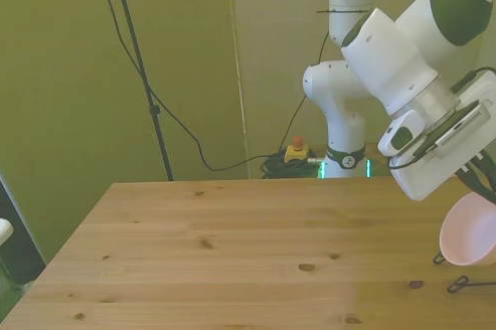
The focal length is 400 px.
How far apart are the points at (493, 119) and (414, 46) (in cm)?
15.2
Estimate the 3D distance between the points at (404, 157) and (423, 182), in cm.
4.8
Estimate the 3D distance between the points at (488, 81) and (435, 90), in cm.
8.4
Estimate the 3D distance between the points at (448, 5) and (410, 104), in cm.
13.3
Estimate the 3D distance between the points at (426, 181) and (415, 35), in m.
0.209
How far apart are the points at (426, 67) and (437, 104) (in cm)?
5.3
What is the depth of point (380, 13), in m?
0.539
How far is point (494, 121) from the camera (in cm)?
56.1
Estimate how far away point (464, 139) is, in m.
0.567
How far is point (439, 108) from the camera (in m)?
0.537
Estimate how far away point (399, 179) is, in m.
0.578
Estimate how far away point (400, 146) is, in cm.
55.9
